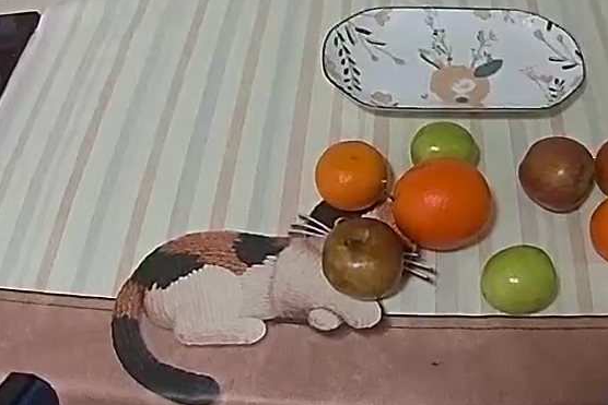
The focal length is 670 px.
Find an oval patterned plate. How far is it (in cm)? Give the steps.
Pixel: (406, 56)
Edge pixels: (323, 60), (582, 60)
Span in the image = 582 − 323 = 259 px
Physical span ≈ 27.8 cm
Distance = focal length × physical span / span in the image = 670 × 27.8 / 259 = 71.9 cm
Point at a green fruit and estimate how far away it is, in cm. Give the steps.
Pixel: (522, 283)
Edge pixels: (481, 279), (558, 279)
Span in the image = 558 − 481 = 77 px
Physical span ≈ 6.2 cm
Distance = focal length × physical span / span in the image = 670 × 6.2 / 77 = 53.9 cm
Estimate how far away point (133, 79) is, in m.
0.726
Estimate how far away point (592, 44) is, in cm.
72.4
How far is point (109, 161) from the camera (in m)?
0.655
